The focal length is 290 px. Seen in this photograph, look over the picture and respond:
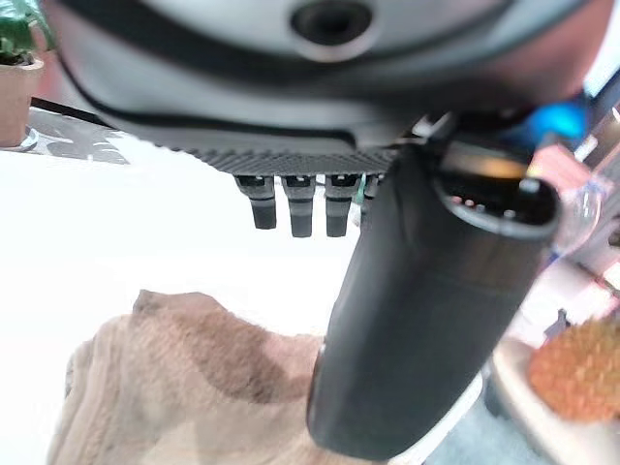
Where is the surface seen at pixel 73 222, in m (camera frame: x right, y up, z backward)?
(-0.177, 0.016, -0.205)

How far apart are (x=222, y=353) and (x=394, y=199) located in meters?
0.10

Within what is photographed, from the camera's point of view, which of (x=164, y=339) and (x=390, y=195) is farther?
(x=164, y=339)

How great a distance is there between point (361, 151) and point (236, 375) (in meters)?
0.10

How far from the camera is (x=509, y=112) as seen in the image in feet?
0.17

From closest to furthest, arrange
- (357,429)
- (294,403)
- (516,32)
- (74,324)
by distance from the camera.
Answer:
(516,32)
(357,429)
(294,403)
(74,324)

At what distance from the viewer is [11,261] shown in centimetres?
16.7

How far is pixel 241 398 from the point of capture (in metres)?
0.11

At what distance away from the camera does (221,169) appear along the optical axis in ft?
0.27

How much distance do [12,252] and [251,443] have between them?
0.18 metres

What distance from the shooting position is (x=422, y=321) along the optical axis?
0.07 m

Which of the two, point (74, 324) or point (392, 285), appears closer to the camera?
point (392, 285)

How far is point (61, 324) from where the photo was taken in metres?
0.16

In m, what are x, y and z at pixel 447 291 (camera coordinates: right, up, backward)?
(0.026, -0.010, -0.061)

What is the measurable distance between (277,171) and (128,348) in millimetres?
83

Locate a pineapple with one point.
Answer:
(579, 373)

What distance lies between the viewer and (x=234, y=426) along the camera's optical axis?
4.34 inches

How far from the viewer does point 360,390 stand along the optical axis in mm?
83
